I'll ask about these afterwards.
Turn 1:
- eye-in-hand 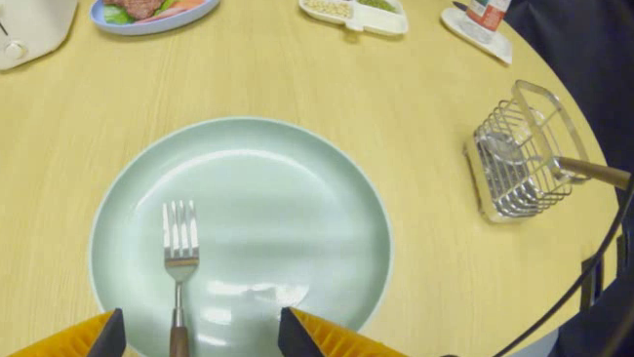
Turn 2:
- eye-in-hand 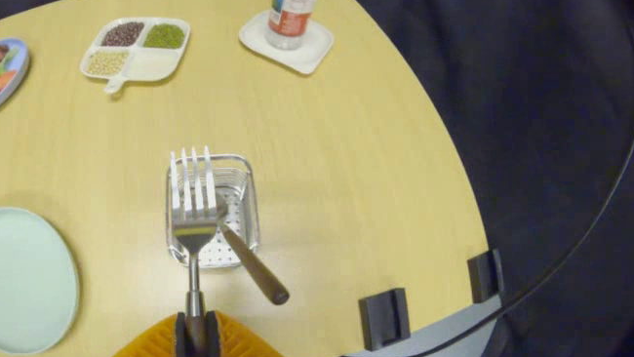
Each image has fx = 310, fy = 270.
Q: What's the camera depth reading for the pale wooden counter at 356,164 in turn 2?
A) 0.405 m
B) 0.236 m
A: A
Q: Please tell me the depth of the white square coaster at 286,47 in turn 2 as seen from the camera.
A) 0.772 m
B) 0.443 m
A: B
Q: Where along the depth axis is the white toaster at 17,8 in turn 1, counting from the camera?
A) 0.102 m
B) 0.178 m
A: B
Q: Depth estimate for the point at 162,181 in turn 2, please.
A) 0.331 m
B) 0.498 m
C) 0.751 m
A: A
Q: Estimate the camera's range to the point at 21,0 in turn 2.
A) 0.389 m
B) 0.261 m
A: A
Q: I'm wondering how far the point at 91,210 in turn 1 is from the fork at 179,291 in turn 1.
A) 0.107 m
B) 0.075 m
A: A
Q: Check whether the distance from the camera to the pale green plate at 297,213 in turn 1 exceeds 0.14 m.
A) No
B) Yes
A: B
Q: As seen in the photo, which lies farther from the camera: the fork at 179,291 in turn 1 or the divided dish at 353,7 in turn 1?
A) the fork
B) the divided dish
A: B
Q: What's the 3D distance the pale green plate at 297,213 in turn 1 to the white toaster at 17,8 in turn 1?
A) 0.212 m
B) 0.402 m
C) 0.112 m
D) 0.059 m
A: B
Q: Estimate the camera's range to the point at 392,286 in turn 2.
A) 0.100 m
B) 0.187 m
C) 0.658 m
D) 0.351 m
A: D
